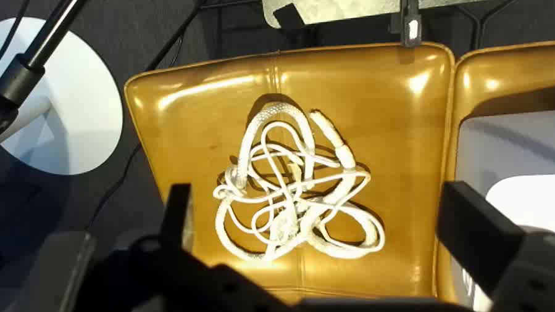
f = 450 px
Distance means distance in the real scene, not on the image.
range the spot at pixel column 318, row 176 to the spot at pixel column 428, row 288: 0.26 metres
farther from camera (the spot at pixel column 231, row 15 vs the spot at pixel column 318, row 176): the spot at pixel column 231, row 15
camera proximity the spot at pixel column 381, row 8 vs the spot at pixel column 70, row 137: the spot at pixel column 381, row 8
